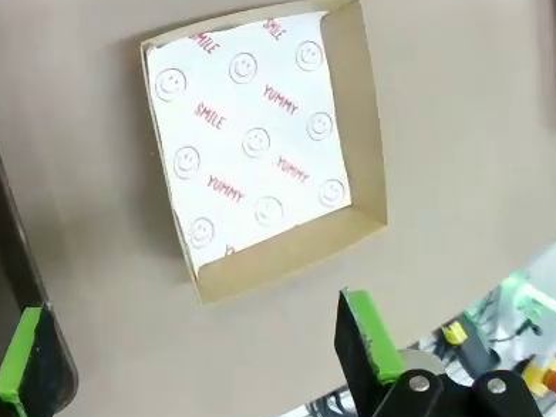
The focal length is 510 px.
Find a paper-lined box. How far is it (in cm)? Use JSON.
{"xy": [262, 97], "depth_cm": 29.5}
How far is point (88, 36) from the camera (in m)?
0.25
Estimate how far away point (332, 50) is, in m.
0.30
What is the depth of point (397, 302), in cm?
37.0
